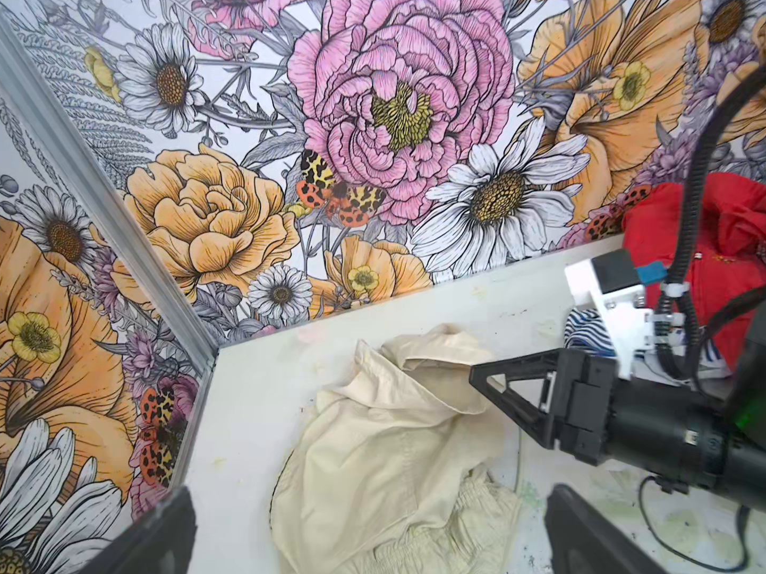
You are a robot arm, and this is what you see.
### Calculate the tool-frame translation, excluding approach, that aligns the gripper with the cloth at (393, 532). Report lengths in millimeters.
right 23 mm, down 255 mm

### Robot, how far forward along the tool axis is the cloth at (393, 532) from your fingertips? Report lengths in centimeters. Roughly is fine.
16 cm

